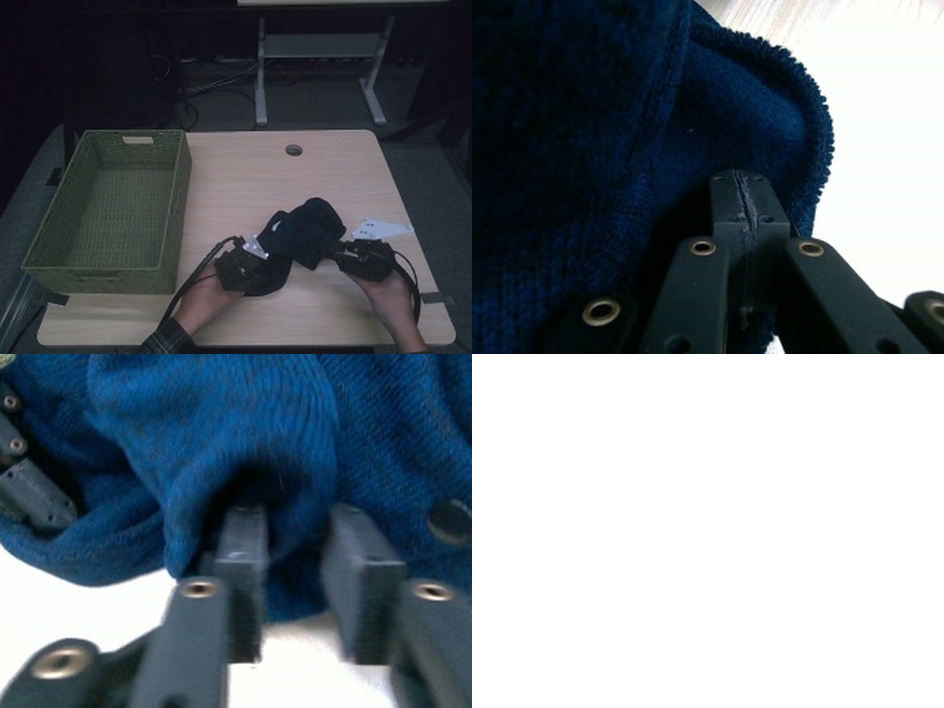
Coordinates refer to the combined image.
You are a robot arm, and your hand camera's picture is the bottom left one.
Q: 26 millimetres of clearance, enough for the dark round button at <452, 522>? Yes or no?
A: yes
Q: Tell me the distance between the camera and the dark round button at <452, 522>.
A: The dark round button at <452, 522> sits about 101 millimetres away.
